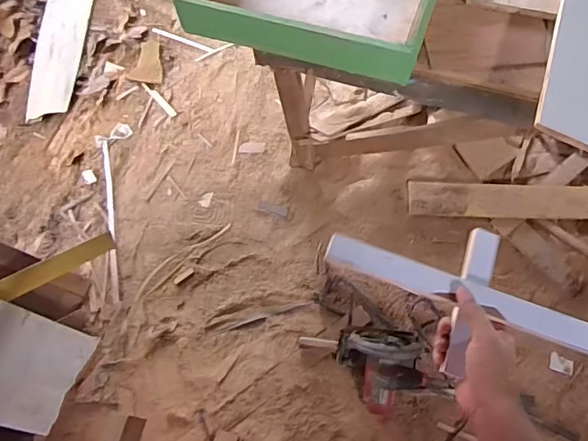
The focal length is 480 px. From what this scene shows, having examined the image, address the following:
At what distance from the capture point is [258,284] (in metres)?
1.699

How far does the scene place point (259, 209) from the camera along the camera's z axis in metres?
1.787

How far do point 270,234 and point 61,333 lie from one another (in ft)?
2.354

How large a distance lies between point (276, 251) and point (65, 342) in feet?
2.313

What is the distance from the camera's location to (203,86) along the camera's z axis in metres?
2.080

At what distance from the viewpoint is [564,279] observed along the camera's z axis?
1.562 meters

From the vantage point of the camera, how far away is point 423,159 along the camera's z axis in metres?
1.704

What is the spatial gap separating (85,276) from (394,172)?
1.116 metres

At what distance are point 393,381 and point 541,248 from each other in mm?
726

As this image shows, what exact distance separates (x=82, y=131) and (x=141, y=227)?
0.551 meters

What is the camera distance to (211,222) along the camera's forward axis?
1807 millimetres

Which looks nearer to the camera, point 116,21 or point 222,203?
point 222,203

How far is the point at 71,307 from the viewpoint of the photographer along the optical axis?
1645mm

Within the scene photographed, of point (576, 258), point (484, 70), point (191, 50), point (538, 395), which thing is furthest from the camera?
point (191, 50)

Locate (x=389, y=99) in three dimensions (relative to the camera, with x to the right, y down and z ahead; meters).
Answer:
(0.351, -0.442, 1.708)

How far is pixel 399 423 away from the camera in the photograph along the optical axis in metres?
1.432

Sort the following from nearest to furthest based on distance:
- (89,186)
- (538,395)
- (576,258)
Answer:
(538,395) → (576,258) → (89,186)

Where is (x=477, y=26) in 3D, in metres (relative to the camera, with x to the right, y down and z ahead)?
(0.434, -0.457, 1.076)

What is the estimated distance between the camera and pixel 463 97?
3.499 feet

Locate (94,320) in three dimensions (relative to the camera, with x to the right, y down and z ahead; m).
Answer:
(-0.658, 0.330, 1.686)

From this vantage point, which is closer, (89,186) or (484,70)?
(484,70)

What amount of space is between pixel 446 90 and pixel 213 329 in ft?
3.605

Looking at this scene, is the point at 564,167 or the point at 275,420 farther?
the point at 564,167
